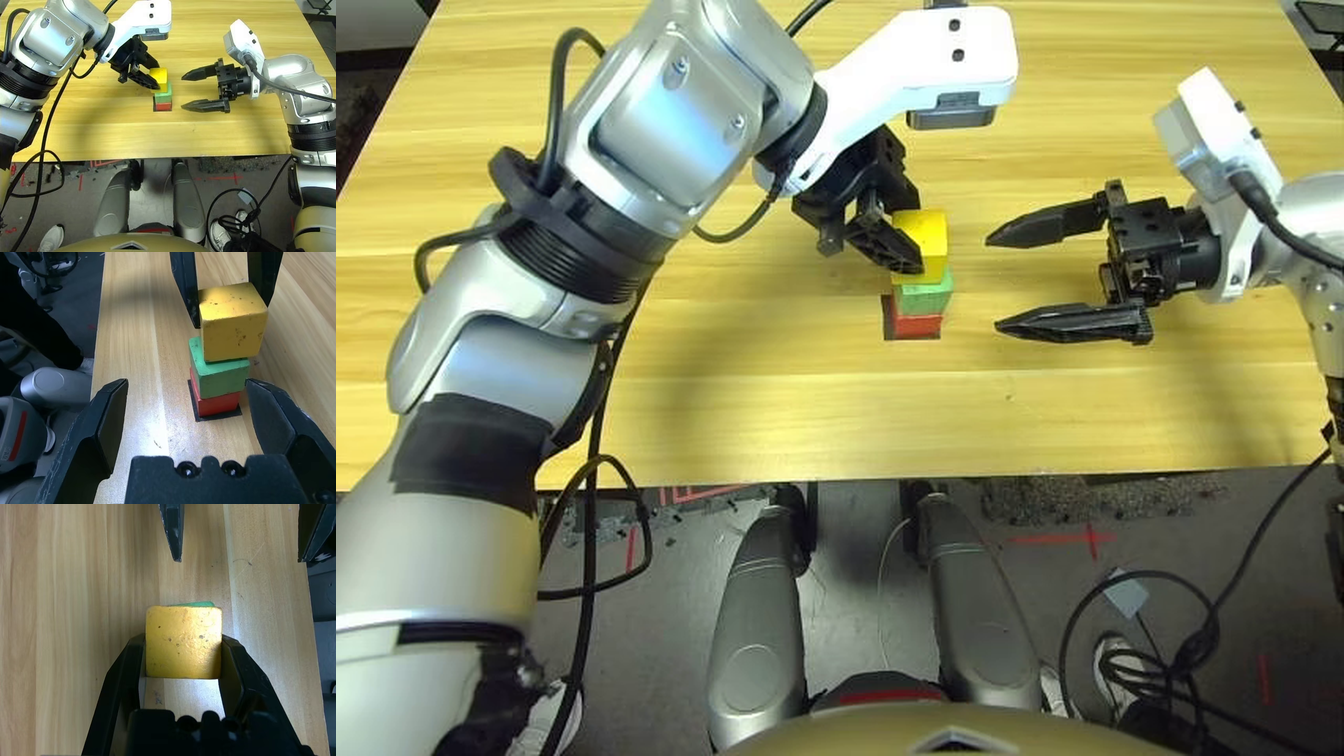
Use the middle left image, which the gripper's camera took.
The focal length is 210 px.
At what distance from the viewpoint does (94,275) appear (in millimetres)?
1734

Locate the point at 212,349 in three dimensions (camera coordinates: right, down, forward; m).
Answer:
(0.034, -0.021, 0.147)

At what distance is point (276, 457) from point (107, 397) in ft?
0.24

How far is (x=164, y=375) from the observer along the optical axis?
250 mm

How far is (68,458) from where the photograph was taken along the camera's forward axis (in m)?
0.07

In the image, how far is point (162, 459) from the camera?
6.2 cm

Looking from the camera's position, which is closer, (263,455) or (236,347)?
(263,455)

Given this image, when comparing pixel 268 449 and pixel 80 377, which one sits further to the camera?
pixel 80 377

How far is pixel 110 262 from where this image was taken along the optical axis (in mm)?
429

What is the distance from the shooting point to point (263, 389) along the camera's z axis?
0.338 feet

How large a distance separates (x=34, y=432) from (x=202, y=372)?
0.37m

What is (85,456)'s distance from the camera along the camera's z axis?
0.267ft

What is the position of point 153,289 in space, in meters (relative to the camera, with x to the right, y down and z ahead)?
(-0.021, -0.152, 0.354)

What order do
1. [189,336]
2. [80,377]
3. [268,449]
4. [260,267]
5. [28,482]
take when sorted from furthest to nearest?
[80,377] → [28,482] → [189,336] → [260,267] → [268,449]

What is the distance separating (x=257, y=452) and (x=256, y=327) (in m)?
0.12

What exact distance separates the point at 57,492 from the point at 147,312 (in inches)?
11.50

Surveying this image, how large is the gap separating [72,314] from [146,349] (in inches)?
55.02

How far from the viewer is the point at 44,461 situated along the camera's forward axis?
953 millimetres

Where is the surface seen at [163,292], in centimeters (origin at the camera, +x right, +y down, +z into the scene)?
(-0.3, -14.4, 34.5)

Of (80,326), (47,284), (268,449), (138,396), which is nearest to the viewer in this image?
(268,449)

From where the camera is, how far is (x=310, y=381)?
8.45 inches

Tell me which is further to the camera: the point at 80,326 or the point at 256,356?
the point at 80,326

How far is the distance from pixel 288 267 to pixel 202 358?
11.04 inches
